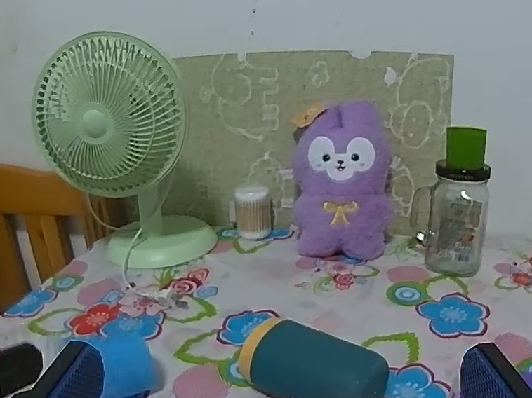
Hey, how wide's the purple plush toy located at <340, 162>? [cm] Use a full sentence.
The breadth of the purple plush toy located at <340, 162> is about 12.4 centimeters.
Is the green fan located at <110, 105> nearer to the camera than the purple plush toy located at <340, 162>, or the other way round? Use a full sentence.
Of the two, the purple plush toy located at <340, 162> and the green fan located at <110, 105>, the one nearest the camera is the green fan.
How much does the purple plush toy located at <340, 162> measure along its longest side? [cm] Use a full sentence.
Tip to tip, the purple plush toy located at <340, 162> measures about 21.6 centimeters.
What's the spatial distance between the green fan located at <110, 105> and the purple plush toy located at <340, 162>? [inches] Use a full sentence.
The 3D distance between the green fan located at <110, 105> and the purple plush toy located at <340, 162> comes to 12.1 inches.
